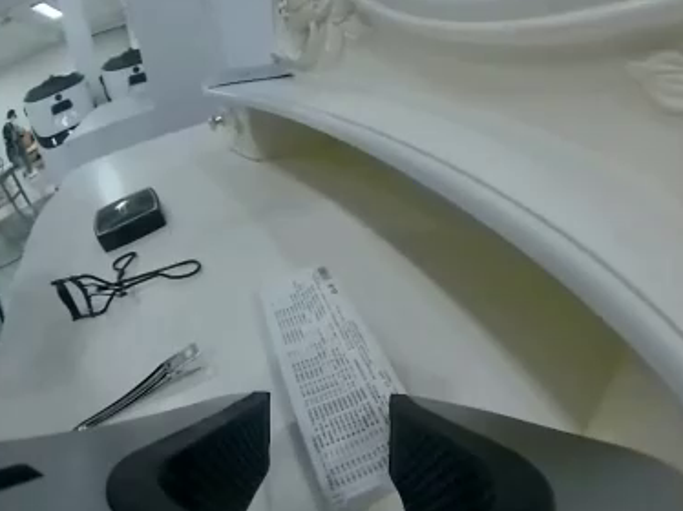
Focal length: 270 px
Can I get the width of the packet at (x=325, y=358)? Report lengths in m.

roughly 0.048 m

i need the depth for the packet at (x=325, y=358)
Report lengths in m.

roughly 0.129 m

